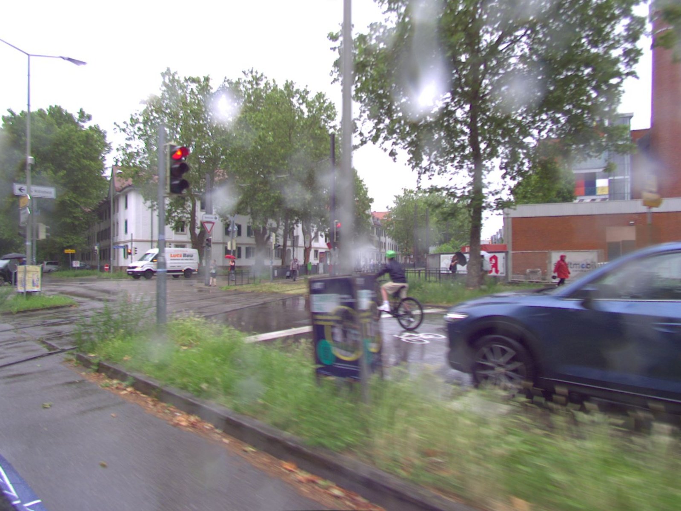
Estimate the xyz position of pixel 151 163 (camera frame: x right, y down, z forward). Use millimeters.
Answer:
(-16889, -7995, 37645)

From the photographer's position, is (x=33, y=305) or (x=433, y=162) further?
(x=433, y=162)

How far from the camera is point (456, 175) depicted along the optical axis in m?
15.7

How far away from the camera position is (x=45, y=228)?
55.3 meters

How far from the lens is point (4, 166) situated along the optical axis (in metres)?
45.6

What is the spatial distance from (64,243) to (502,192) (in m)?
54.3

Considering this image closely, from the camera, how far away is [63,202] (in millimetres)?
53117

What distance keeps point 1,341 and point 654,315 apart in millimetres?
9637

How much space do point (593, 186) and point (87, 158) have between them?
60.1 metres

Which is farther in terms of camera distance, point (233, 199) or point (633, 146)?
point (233, 199)

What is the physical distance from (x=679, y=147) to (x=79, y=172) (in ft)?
218

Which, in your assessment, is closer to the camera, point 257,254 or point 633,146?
point 633,146

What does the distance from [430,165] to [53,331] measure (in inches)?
637

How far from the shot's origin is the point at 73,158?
161 feet

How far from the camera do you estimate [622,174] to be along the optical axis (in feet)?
159

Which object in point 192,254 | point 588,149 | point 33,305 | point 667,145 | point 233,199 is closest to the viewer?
point 33,305

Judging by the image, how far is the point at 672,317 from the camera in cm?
338

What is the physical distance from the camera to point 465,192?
15916mm

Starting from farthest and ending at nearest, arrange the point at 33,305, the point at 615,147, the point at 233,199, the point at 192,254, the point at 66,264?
the point at 66,264
the point at 192,254
the point at 233,199
the point at 615,147
the point at 33,305

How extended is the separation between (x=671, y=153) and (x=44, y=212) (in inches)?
2830

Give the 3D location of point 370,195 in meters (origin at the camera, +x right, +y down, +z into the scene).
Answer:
(4.13, -8.12, 59.62)

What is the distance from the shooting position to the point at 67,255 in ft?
172

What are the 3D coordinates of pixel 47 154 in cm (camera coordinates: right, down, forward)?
(-3318, -1112, 4764)
